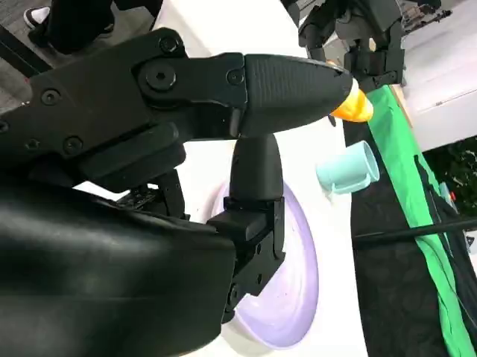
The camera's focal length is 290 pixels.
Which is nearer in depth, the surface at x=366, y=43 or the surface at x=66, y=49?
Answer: surface at x=366, y=43
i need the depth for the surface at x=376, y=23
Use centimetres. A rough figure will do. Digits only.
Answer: 25
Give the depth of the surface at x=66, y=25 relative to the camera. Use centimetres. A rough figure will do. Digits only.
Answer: 77
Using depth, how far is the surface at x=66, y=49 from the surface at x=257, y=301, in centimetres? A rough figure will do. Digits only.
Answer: 97
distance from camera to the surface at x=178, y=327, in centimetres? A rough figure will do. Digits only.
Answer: 7
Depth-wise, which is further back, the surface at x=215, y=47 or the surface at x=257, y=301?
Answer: surface at x=215, y=47
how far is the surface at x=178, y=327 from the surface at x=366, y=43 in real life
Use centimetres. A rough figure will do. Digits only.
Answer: 30
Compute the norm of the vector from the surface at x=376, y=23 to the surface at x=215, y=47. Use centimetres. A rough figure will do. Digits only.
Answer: 19
